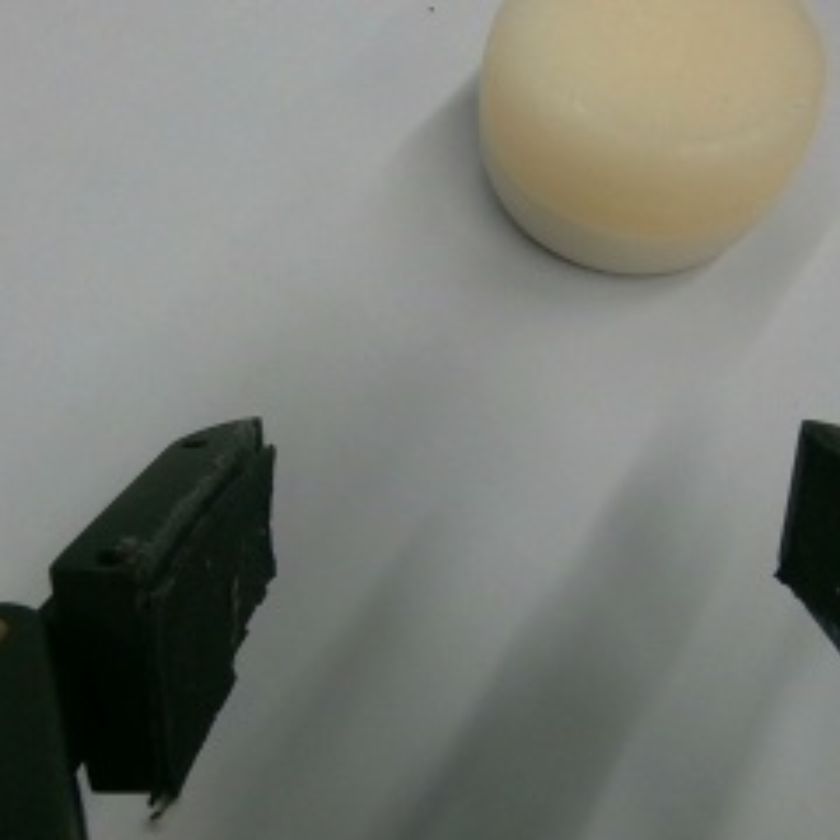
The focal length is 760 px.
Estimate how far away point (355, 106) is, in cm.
18.1
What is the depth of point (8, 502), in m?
0.140
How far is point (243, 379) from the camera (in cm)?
15.2
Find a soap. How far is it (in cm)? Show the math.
Pixel: (652, 127)
Endpoints: (481, 138), (810, 138)
Apparent size = 810 - 481 = 329 px
Actual size ≈ 6.0 cm
Depth = focal length × actual size / apparent size = 760 × 6.0 / 329 = 13.9 cm
